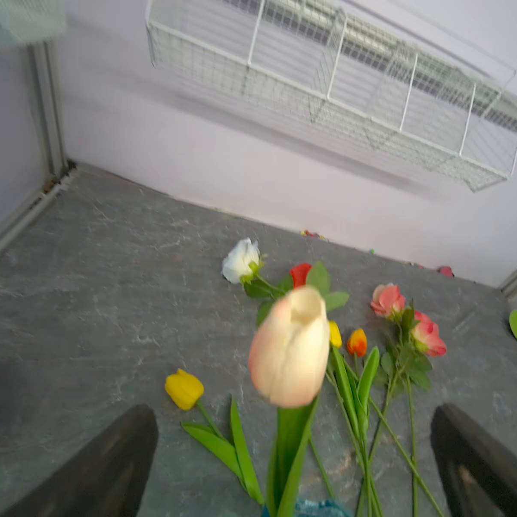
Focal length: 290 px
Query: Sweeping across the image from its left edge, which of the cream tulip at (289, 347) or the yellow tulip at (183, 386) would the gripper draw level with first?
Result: the yellow tulip
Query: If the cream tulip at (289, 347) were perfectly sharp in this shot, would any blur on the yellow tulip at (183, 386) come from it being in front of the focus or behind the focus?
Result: behind the focus
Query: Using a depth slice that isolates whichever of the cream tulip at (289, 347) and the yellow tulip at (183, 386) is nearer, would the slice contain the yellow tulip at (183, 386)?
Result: no
